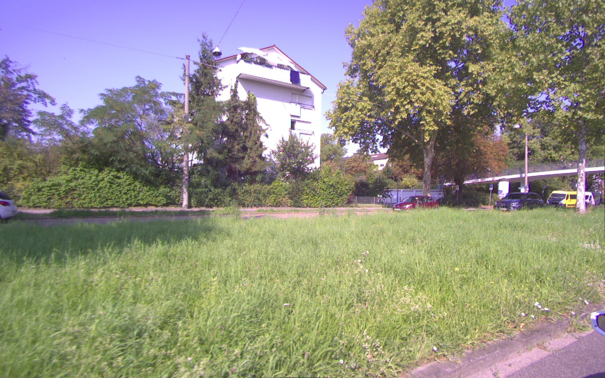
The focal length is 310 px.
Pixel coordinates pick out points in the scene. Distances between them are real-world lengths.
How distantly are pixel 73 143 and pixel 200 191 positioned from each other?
861 centimetres

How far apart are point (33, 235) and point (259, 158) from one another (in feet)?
68.8

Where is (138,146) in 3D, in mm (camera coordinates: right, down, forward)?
(-11077, -2844, 20696)

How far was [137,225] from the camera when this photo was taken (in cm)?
717

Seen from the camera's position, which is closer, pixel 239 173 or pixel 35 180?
pixel 35 180

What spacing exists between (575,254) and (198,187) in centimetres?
2266

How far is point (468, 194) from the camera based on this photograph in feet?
150

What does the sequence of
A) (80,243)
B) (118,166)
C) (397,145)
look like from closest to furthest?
(80,243)
(118,166)
(397,145)

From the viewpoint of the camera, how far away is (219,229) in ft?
23.4

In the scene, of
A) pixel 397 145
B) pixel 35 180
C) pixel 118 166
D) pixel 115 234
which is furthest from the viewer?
pixel 397 145

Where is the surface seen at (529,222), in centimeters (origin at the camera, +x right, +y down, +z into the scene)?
(629, 84, 868)

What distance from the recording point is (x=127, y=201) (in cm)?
2193

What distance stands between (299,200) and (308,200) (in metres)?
1.04

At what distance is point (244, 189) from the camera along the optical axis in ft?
85.9

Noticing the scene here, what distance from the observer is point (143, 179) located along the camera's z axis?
22392 mm

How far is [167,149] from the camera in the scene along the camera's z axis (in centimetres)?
2151

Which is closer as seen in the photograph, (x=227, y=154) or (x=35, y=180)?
(x=35, y=180)

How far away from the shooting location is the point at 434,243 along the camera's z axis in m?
5.57

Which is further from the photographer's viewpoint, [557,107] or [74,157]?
[74,157]

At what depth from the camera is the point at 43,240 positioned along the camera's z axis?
5.39 m

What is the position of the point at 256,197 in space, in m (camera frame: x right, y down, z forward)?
(-4.18, 0.48, 26.75)

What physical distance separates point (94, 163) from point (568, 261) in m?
25.0

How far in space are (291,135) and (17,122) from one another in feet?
172
